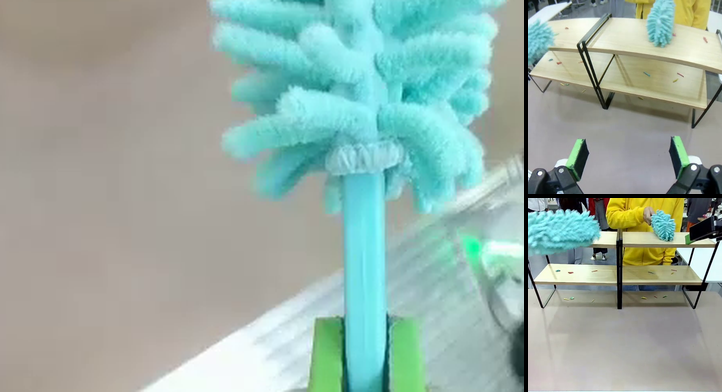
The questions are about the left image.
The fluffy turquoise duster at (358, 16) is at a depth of 0.113 meters.
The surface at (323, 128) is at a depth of 0.113 meters.
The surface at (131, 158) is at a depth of 0.555 meters.
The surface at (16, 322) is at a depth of 0.495 meters.
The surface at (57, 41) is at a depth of 0.529 meters.
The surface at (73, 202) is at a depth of 0.528 meters.
